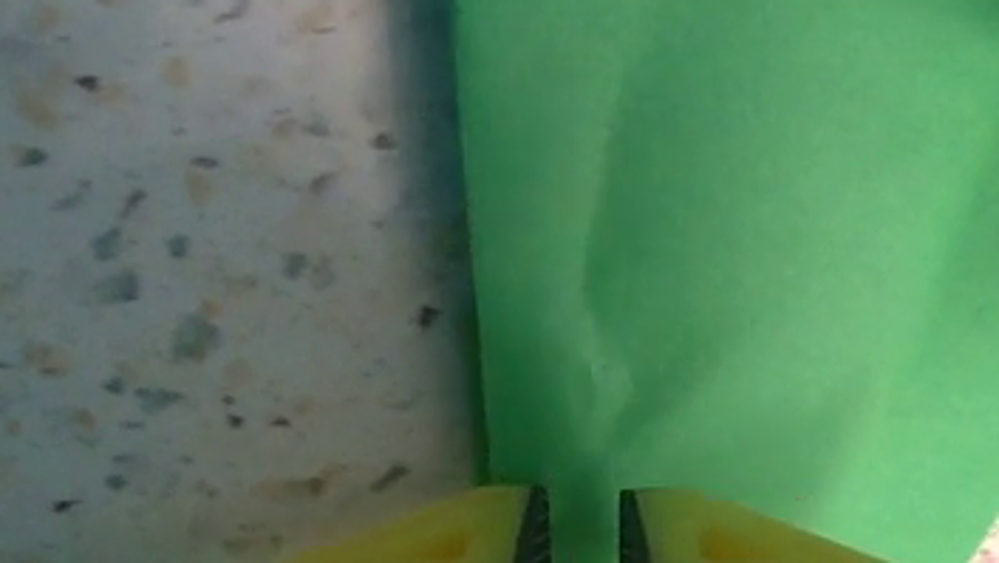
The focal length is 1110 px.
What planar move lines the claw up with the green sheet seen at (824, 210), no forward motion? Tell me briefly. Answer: Shift it 0.9 in to the right and 0.7 in up.
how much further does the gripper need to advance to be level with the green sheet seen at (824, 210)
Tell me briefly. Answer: 1.0 in in the pointing direction.
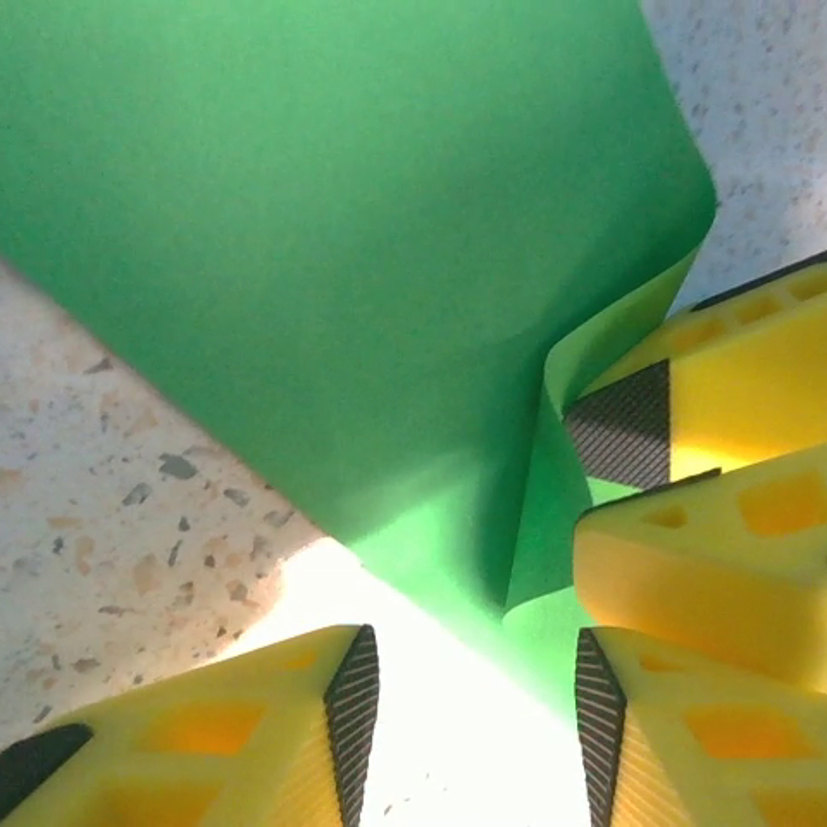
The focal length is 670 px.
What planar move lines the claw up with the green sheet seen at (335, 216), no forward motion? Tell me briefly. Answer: Shift it 0.8 in to the left and 2.2 in up.
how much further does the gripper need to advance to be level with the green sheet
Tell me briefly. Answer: 1.1 in in the pointing direction.
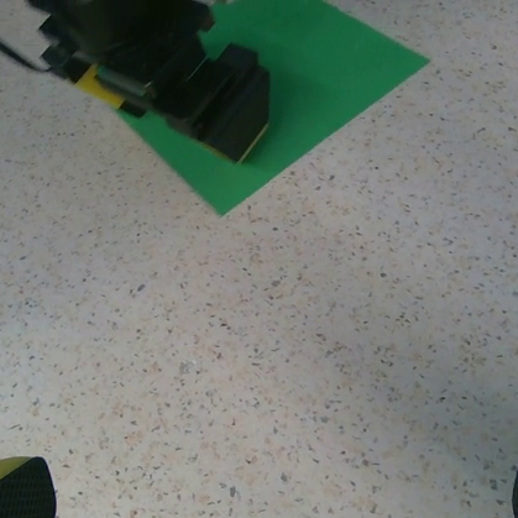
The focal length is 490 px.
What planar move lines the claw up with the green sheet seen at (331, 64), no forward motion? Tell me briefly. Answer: Shift it 1.5 in to the right and 2.8 in up.
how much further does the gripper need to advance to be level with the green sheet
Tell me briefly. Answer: 13.4 in in the pointing direction.
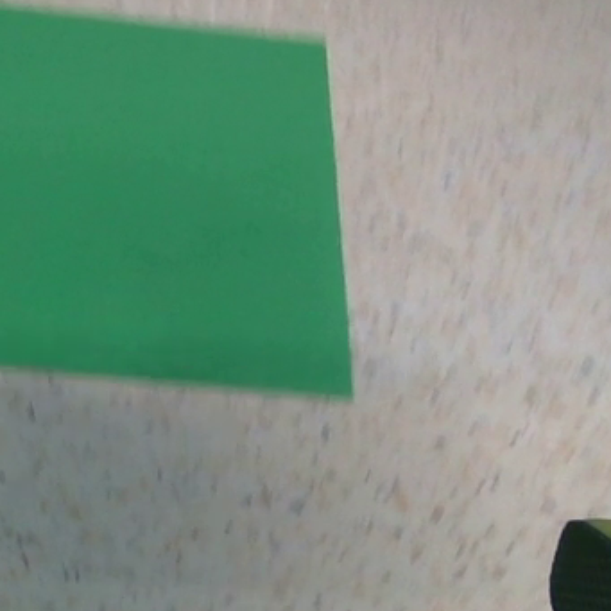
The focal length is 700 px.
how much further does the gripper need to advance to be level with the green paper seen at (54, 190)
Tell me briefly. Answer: 7.4 in in the pointing direction.
